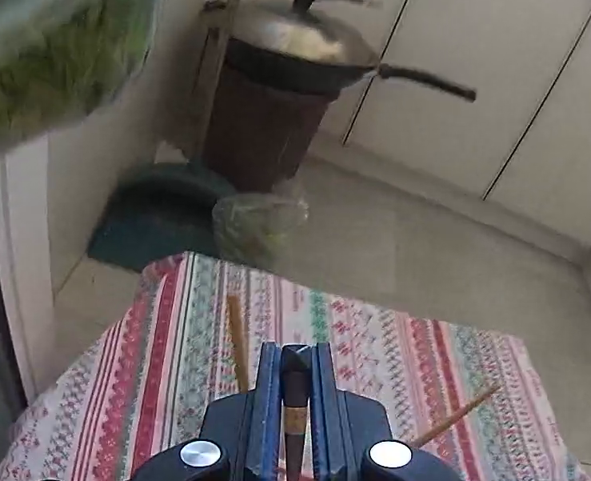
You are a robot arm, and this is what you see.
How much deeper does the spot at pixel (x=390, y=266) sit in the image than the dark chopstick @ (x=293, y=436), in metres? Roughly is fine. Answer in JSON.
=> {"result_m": 0.95}
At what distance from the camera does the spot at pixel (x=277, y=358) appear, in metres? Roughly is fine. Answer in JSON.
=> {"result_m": 0.12}
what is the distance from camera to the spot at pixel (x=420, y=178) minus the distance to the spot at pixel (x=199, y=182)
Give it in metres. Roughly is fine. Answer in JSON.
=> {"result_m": 0.35}
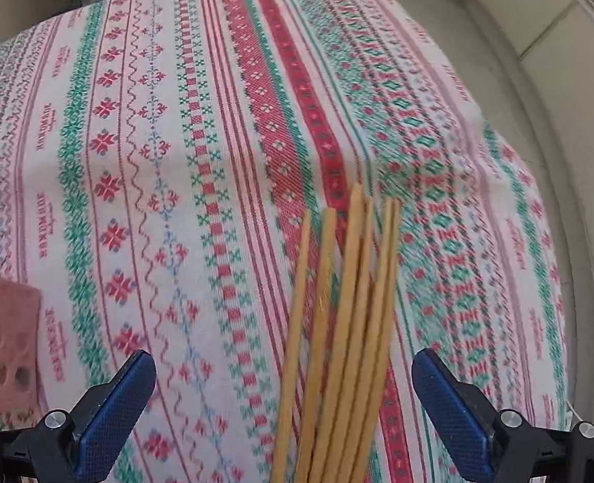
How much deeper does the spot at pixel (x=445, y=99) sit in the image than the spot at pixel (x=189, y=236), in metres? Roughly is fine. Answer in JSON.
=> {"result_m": 0.05}
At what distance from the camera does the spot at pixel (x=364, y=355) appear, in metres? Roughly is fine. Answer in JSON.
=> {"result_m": 0.15}
